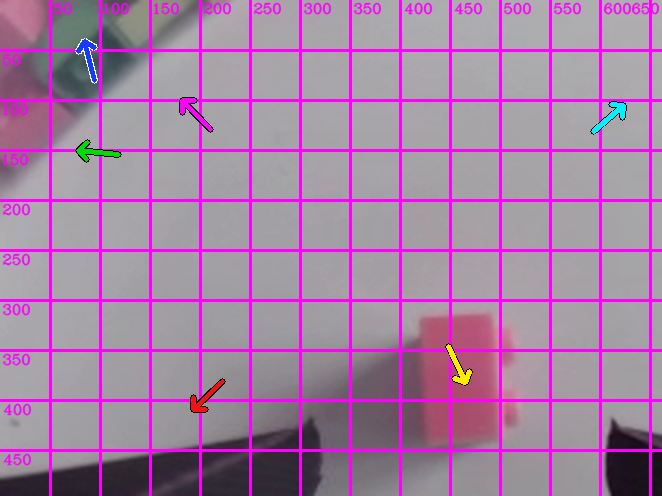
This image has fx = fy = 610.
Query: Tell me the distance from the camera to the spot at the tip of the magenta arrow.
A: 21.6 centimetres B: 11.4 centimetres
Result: A
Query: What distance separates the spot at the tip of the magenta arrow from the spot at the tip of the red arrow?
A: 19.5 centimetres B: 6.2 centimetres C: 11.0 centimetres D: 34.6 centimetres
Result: C
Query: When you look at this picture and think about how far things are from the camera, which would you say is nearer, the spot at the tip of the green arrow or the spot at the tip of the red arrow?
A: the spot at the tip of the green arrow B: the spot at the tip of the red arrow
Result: B
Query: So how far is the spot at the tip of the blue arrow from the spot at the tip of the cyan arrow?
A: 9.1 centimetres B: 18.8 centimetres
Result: B
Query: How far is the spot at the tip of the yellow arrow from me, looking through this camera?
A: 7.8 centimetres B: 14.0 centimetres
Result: B
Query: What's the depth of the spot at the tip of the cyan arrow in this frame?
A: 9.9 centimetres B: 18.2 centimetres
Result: B
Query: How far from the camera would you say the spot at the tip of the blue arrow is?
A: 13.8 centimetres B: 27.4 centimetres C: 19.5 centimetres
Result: C
